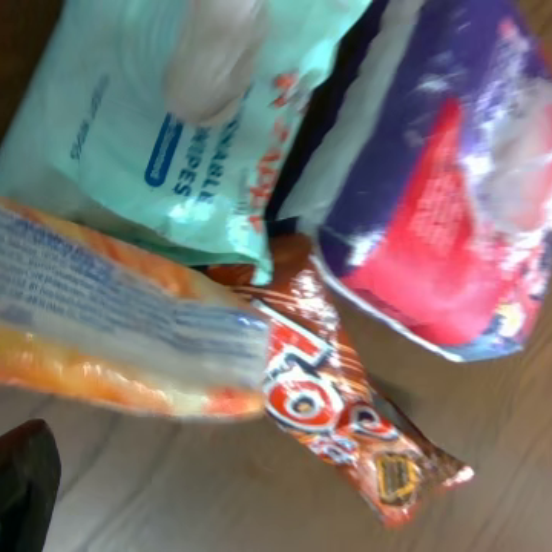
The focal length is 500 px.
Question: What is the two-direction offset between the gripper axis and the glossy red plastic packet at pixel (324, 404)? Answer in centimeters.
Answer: Aligning the claw with the glossy red plastic packet at pixel (324, 404) in the gripper's frame takes 1.0 cm to the right and 4.3 cm down.

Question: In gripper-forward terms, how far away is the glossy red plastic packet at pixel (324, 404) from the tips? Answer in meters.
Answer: The glossy red plastic packet at pixel (324, 404): 0.068 m.

